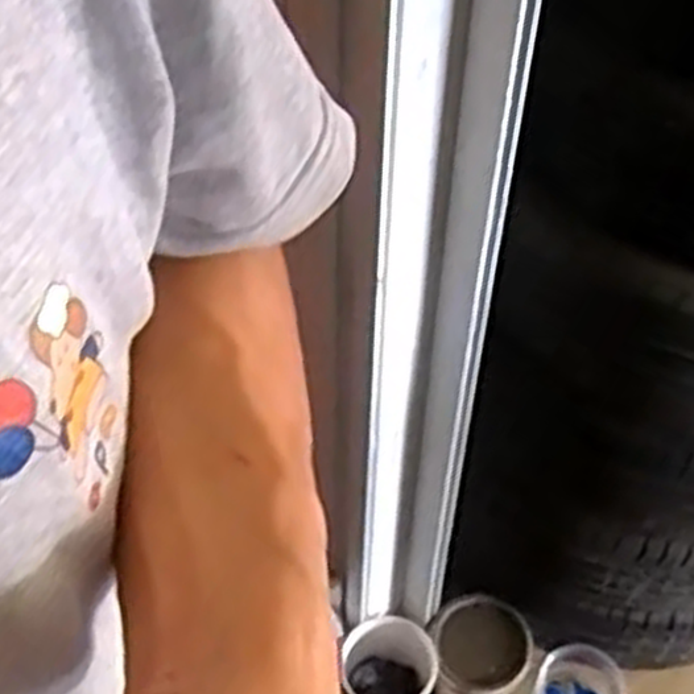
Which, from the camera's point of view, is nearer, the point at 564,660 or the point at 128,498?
the point at 128,498

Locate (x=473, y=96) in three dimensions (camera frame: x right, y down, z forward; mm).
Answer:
(85, -169, 693)

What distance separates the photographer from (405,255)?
818 millimetres

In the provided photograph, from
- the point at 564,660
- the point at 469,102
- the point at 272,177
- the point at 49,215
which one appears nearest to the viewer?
the point at 49,215

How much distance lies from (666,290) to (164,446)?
2.082 ft

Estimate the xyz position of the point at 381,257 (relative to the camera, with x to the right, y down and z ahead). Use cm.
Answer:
(2.8, -7.0, 81.3)

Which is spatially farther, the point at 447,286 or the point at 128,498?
the point at 447,286

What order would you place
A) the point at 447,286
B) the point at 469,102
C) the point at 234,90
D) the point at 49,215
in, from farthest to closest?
the point at 447,286
the point at 469,102
the point at 234,90
the point at 49,215

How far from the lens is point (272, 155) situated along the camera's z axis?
33.4 centimetres

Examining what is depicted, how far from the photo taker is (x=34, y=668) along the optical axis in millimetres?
288

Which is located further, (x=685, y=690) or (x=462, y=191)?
(x=685, y=690)

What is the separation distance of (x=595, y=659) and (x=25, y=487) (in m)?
1.214

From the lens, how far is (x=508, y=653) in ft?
4.351

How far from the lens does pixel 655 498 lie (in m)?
1.050

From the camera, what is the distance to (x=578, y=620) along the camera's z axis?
4.321 feet

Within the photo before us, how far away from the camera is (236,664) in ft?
0.802

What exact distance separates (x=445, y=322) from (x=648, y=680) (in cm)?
77.2

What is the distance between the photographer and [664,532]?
1.085 metres

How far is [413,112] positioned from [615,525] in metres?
0.587

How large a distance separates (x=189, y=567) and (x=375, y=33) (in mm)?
455

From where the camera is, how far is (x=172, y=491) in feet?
1.000

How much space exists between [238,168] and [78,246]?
0.267ft

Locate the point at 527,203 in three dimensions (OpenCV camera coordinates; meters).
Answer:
(0.157, -0.125, 0.894)
